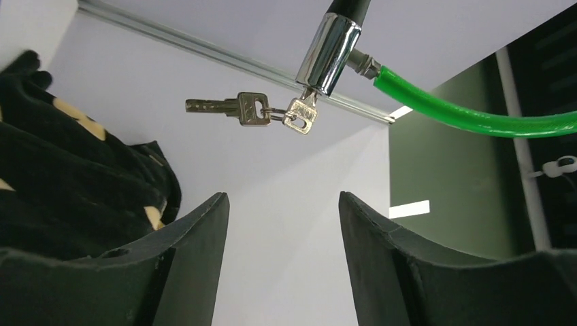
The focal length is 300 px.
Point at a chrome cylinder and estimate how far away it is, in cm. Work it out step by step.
Pixel: (337, 34)
Edges: (310, 44), (346, 61)
Size in pixels = √((346 − 310)² + (61 − 44)²) = 40 px
Actual size ≈ 2.0 cm
Depth = focal length × actual size / size in pixels = 300 × 2.0 / 40 = 15.0 cm
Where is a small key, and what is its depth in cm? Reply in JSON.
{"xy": [239, 108], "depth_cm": 14.6}
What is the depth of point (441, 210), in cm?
162.8
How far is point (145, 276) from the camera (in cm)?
6.2
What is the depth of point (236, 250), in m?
0.68
